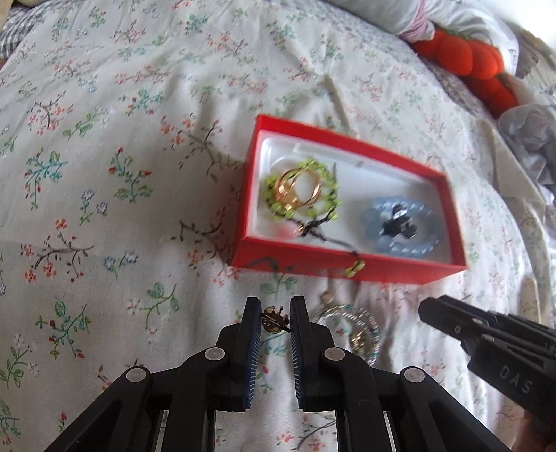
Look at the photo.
Question: Depth of the spot at column 134, row 108 from the viewer?
Answer: 18.6 centimeters

Question: Distance between the spot at column 101, row 223 and the spot at column 73, row 229 please
Answer: 2.4 centimeters

Question: Tell me the distance between the spot at column 247, row 18 and the spot at column 134, row 108.
Answer: 24.1 centimeters

Question: Need depth of the spot at column 374, row 200 from the camera.
Answer: 18.0 centimeters

Question: how far away is the spot at column 101, row 223 from the camera in this shot
Answer: 14.5 centimeters

Question: what is distance of the spot at column 198, row 337 to the camera
Answer: 14.6 centimeters

Question: What is the depth value of the spot at column 104, row 223?
Answer: 14.6 centimeters

